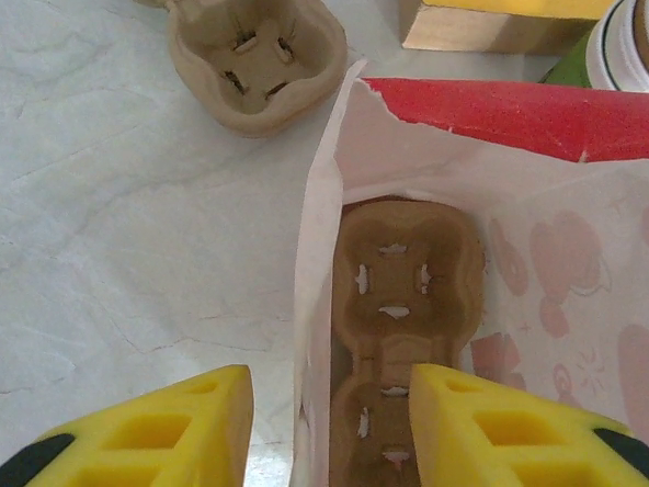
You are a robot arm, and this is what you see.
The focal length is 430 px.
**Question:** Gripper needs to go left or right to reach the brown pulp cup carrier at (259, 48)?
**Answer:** left

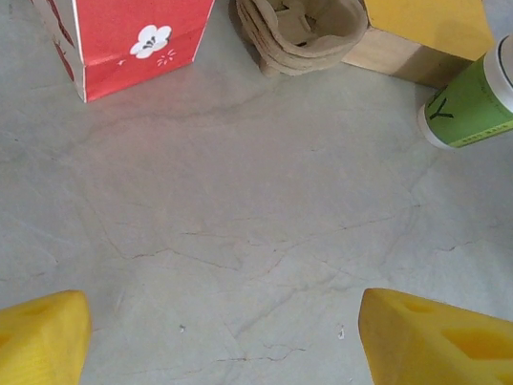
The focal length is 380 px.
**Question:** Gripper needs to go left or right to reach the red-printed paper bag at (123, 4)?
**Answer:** left

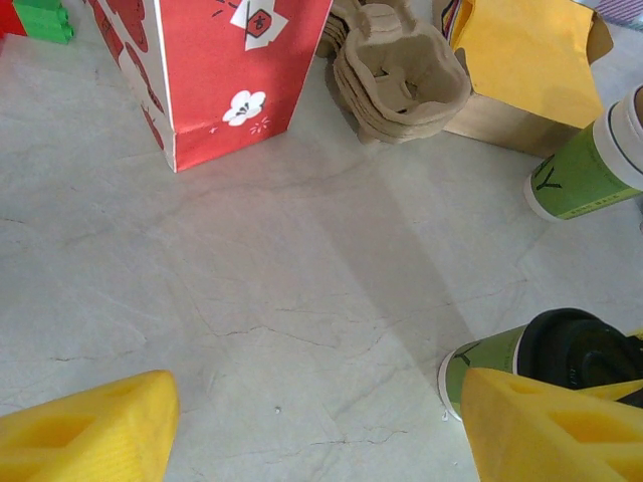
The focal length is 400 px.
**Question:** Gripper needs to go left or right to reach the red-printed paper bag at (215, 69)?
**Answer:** left

